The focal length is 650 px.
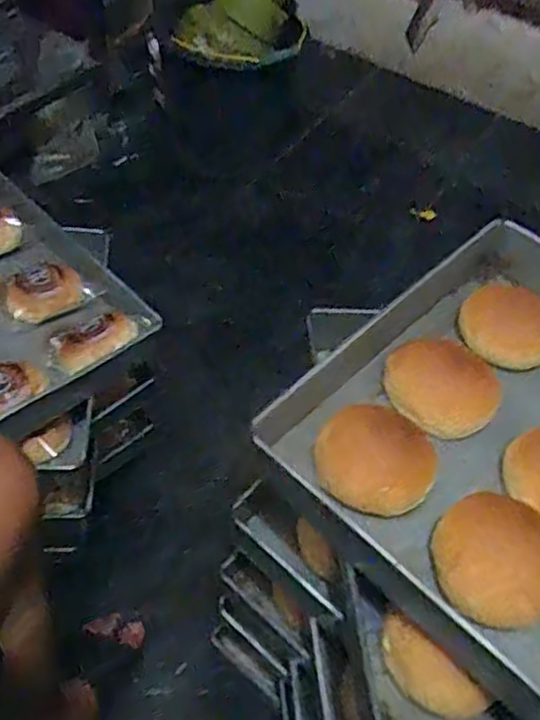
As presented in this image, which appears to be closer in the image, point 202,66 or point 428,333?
point 428,333

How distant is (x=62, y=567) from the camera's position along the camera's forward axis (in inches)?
35.76

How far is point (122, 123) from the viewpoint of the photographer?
1.541 m

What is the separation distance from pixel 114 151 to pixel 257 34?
0.417 m

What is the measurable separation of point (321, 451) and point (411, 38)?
174.2 cm

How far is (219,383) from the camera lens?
1.003 meters

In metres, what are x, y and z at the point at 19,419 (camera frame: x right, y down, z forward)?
(-0.278, 0.065, 0.705)

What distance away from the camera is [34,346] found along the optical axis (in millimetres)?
810

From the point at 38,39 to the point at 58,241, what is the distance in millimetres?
597

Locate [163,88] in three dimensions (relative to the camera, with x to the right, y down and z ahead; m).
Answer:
(-0.247, -0.628, 1.489)

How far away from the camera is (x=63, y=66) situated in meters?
1.327

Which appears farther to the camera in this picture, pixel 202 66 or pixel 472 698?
pixel 202 66

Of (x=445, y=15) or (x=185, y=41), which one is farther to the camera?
(x=445, y=15)

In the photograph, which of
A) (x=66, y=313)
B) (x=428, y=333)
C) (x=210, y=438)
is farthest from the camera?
(x=210, y=438)

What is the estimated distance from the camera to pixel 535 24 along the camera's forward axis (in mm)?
1880

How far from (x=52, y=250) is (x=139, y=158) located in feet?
2.424

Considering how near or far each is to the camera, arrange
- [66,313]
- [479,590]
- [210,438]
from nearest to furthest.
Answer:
[479,590]
[66,313]
[210,438]

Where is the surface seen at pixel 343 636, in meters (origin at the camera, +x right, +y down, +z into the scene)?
(0.069, 0.258, 0.608)

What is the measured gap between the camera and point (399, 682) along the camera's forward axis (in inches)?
20.08

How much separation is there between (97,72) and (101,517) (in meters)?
0.967

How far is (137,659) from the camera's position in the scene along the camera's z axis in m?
0.885

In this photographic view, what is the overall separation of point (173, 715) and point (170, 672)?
0.053 metres

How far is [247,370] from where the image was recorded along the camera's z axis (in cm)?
101.2
